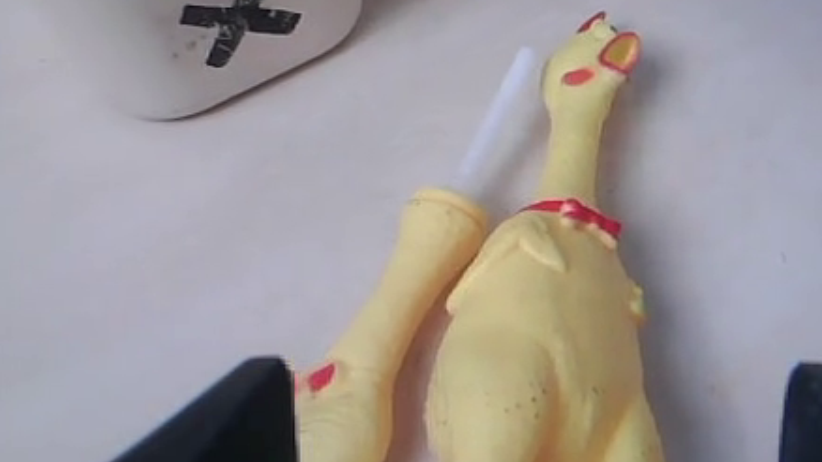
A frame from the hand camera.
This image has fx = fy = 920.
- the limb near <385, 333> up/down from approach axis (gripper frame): down 128 millimeters
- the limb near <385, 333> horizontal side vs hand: left
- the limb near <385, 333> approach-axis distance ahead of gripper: 245 millimeters
